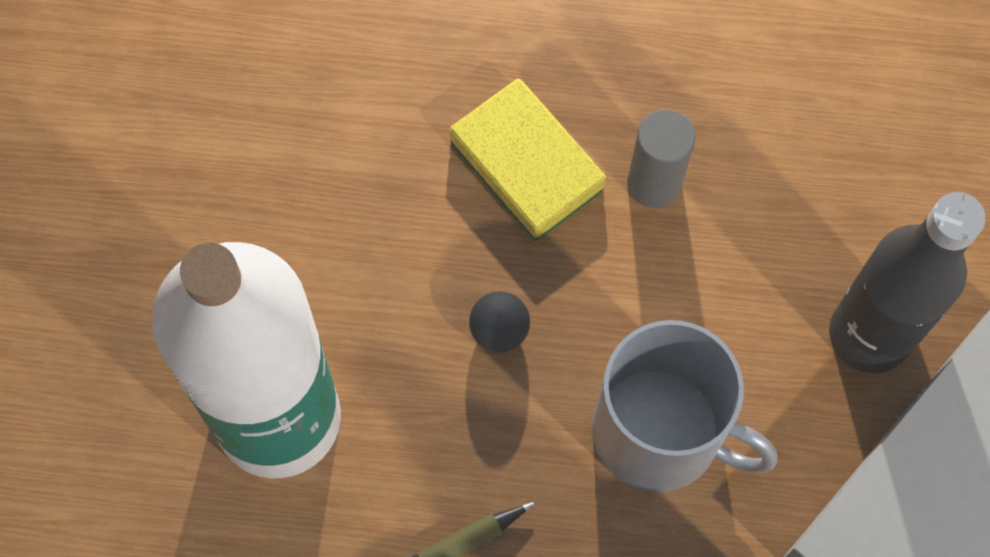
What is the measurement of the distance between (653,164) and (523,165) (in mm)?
105

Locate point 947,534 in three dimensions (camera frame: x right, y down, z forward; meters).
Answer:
(0.295, 0.167, 1.083)

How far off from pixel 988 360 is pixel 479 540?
36.3cm

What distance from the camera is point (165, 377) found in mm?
1169

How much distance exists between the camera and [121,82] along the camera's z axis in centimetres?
124.3

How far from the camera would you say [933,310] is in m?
1.042

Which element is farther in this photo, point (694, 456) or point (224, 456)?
point (224, 456)

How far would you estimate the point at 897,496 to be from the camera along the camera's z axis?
1.091 meters

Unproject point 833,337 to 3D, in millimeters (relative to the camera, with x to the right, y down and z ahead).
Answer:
(238, 42, 1173)

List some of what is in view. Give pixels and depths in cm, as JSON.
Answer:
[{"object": "cylinder", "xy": [660, 158], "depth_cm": 113.2}, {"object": "bottle", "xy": [906, 286], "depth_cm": 103.0}]

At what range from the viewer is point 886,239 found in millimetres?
1052

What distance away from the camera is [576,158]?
1198 millimetres

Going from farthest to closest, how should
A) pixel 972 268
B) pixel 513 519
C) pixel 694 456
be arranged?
pixel 972 268 → pixel 513 519 → pixel 694 456

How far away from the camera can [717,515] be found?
3.743ft

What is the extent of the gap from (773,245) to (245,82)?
40.9 cm

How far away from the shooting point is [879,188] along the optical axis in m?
1.220

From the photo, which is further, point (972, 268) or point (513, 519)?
point (972, 268)

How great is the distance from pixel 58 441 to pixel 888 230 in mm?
609
